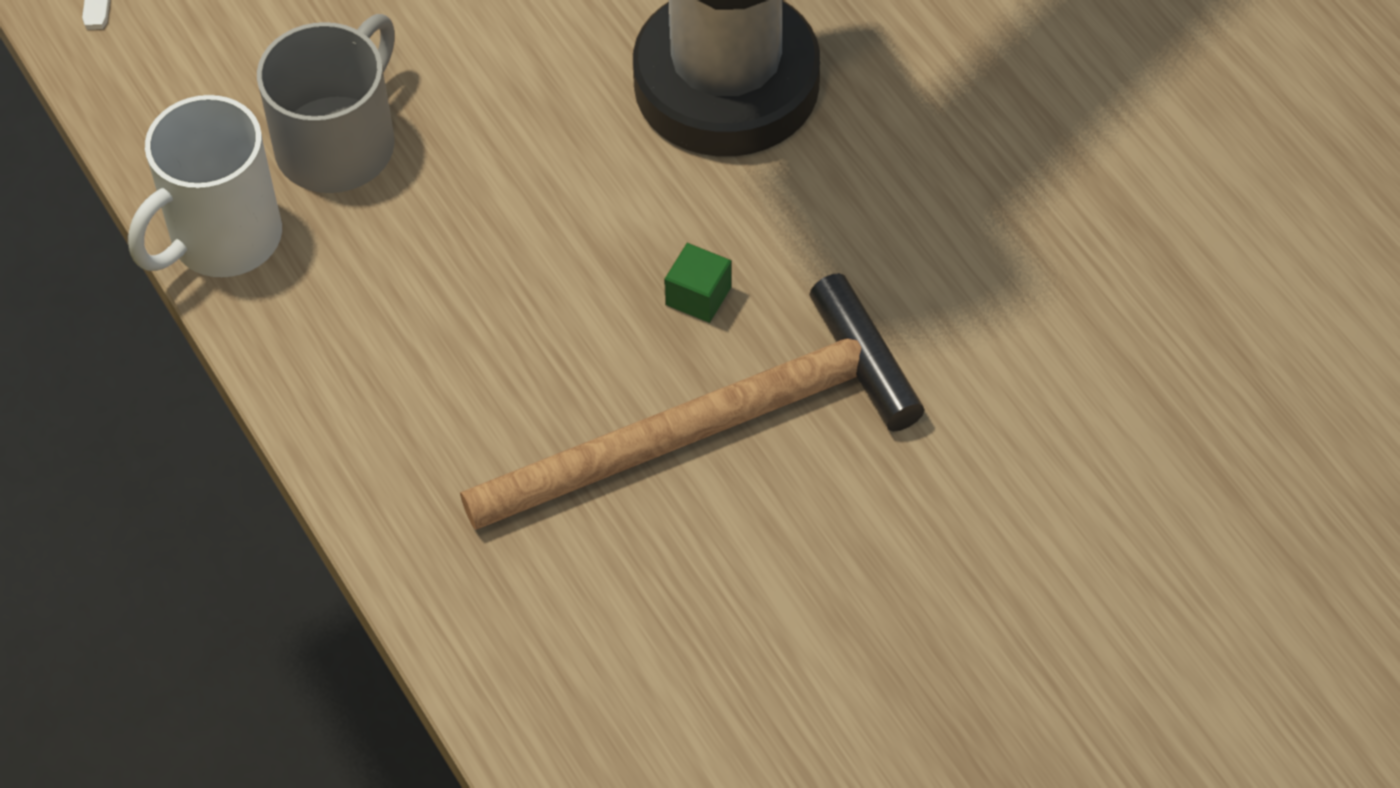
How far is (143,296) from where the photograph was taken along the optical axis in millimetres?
2958

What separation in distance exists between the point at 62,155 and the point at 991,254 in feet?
4.68

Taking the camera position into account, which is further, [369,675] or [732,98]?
[369,675]

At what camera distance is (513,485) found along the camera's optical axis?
5.914 feet

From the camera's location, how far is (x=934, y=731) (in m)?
1.74

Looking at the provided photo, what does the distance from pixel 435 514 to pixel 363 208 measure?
0.24m

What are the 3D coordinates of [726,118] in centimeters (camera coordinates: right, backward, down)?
(1.7, -194.2, -18.1)

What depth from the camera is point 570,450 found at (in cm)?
181.8

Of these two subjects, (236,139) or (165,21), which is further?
(165,21)

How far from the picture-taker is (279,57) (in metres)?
1.94

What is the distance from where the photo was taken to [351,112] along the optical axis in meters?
1.90

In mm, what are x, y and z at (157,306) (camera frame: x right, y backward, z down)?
(-543, -2951, -88)

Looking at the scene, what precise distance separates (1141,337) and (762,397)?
0.25 metres

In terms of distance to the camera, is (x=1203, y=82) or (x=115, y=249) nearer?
(x=1203, y=82)

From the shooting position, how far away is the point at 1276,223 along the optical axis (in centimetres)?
193.1

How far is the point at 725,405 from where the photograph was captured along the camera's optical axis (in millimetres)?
1833

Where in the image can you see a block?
(698, 282)

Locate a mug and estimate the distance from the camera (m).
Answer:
[216,211], 1.863 m

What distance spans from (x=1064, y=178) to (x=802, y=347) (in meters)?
0.22
